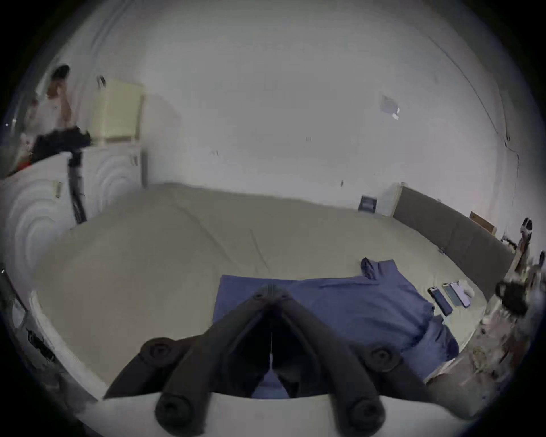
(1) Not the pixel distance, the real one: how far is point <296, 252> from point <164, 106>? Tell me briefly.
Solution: Around 137 cm, point to point.
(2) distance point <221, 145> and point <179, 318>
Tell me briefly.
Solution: ~106 cm
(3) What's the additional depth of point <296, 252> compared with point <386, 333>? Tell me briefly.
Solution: Approximately 27 cm.
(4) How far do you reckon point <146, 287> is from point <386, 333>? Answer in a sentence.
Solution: I get 59 cm.
